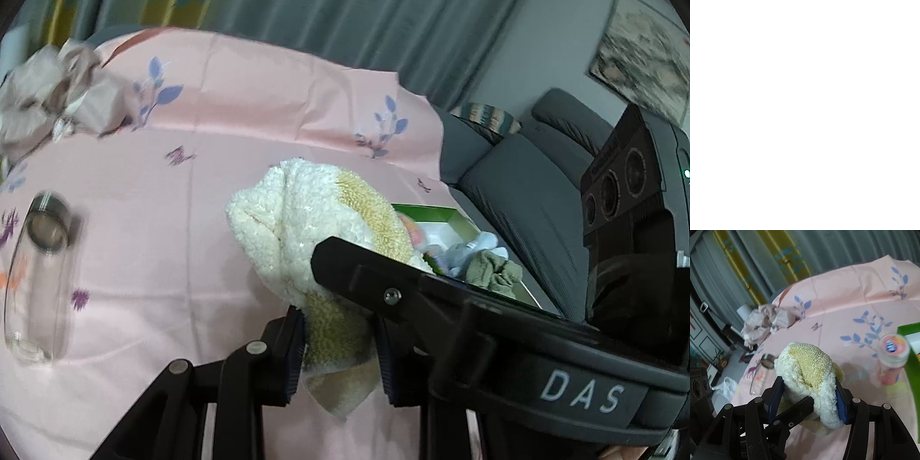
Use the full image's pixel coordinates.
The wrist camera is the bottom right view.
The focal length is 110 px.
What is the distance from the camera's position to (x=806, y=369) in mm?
111

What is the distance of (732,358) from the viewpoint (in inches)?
71.97

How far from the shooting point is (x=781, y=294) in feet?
2.01

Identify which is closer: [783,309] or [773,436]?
[773,436]

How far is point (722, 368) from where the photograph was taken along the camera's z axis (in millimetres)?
1656

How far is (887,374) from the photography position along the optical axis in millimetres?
161

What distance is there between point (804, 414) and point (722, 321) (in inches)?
66.84

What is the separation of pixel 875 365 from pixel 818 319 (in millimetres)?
360

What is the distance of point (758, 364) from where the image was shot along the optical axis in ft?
1.55

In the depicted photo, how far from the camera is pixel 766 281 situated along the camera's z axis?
2.930 ft

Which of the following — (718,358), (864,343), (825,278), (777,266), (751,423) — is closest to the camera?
(751,423)

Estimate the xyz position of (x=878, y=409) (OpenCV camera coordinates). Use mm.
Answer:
(59, 50, 61)

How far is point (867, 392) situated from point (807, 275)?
3.362ft

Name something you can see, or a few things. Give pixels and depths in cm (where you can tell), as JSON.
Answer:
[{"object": "towel", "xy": [808, 368], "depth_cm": 11.1}, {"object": "green box", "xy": [918, 380]}, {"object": "crumpled mauve cloth", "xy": [765, 322], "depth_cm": 61.3}, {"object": "pink capped bottle", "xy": [891, 357], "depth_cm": 13.1}]

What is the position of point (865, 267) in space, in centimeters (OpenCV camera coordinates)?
(31.2, -41.6, 40.6)

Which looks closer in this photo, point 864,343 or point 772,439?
point 772,439

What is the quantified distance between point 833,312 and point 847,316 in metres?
0.09

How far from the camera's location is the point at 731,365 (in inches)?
63.81
